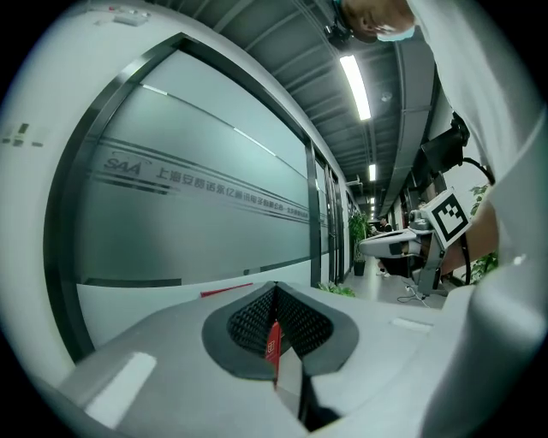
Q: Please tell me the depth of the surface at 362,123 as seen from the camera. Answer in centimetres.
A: I'd say 209.4 centimetres.
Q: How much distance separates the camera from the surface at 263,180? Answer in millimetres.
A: Somewhere near 1042 millimetres.
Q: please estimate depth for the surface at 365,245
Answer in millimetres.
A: Depth: 198 millimetres.
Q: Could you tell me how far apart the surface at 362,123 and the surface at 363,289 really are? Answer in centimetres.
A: roughly 362.8 centimetres
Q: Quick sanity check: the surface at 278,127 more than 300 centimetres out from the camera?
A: No
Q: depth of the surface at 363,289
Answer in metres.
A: Around 2.283 metres.
